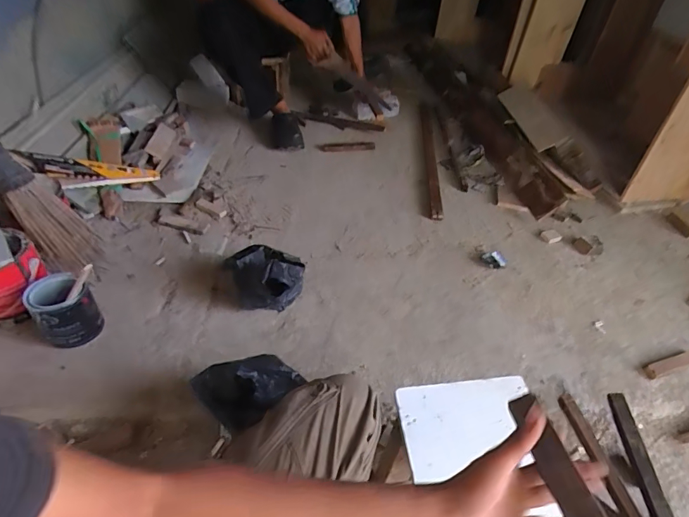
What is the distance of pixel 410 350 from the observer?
995mm

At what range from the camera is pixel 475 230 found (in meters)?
1.35

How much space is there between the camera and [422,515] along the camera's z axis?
347 millimetres

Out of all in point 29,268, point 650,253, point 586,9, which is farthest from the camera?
point 586,9

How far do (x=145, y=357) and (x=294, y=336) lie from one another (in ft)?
1.05

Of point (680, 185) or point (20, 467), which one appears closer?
point (20, 467)

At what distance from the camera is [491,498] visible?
13.40 inches

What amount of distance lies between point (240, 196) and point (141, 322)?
1.673ft

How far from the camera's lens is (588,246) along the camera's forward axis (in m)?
1.28

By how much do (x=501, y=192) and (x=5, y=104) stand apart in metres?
1.50

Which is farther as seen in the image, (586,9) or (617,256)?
(586,9)

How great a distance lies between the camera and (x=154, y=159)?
4.686 feet

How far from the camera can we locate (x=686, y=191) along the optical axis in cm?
151.0

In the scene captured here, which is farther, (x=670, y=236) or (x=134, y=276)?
(x=670, y=236)

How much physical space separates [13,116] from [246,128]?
729 millimetres

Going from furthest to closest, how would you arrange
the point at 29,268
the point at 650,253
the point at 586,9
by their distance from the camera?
the point at 586,9, the point at 650,253, the point at 29,268

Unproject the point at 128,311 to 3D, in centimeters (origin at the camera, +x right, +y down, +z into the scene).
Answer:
(-52.2, 12.9, 108.5)

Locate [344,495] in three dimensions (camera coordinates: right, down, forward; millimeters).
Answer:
(1, 199, 359)

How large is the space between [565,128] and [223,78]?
55.65 inches

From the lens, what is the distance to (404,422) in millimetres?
629

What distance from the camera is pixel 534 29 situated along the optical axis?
196.5cm

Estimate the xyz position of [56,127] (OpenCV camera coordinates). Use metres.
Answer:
(-0.837, -0.385, 1.321)

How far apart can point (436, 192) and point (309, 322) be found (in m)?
0.75
